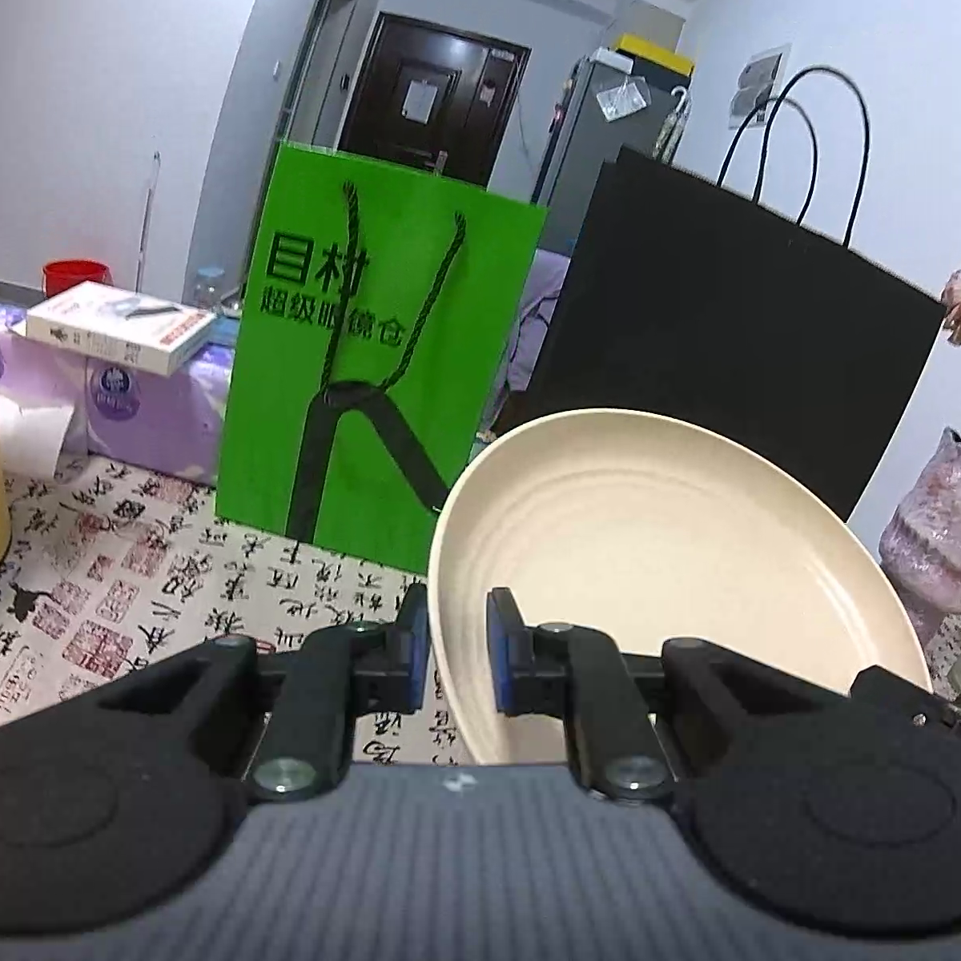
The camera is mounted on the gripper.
Q1. Give the position of the vase in the camera frame (x right, y down, z forward), in inches.
A1. [18.5, 2.9, 17.3]

